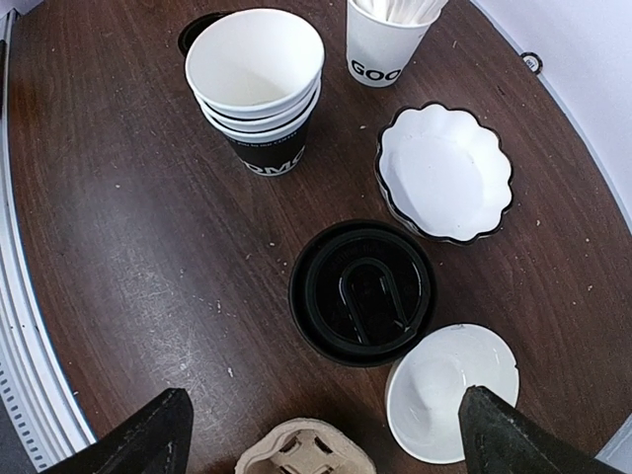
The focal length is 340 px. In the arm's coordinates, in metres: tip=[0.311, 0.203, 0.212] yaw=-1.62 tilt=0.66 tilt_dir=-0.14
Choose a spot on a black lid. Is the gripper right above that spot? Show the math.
Black lid: at (362, 291)
Where the gripper would land: (310, 349)
Gap right in the image: about 0.027 m
Gap up in the image: about 0.043 m
Image right, in the arm's axes = (cos(yaw), sin(yaw)) = (cos(-1.62), sin(-1.62)) = (-0.049, -0.999)
Image up, in the arm's axes = (-sin(yaw), cos(yaw)) = (0.999, -0.049)
Move = gap right * image right + gap up * image up = 0.027 * (-0.049, -0.999) + 0.043 * (0.999, -0.049) = (0.042, -0.029) m
Target = tip + move = (0.311, 0.203) + (0.042, -0.029) = (0.353, 0.174) m
Distance to move = sqrt(0.042^2 + (-0.029)^2) = 0.051 m
Lined up (within 0.02 m)? 0.051 >= 0.02, so no
